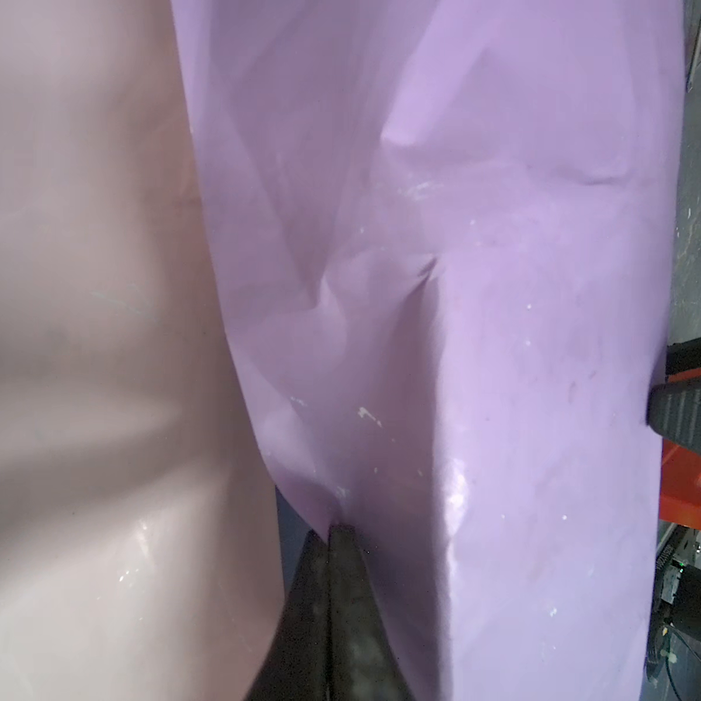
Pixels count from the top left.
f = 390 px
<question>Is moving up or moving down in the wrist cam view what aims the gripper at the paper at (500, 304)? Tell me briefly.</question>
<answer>In the gripper's camera frame, the direction toward the paper at (500, 304) is up.</answer>
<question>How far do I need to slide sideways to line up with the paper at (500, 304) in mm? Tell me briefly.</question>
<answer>Lining my fingers up with the paper at (500, 304) takes a sideways move of 32mm right.</answer>
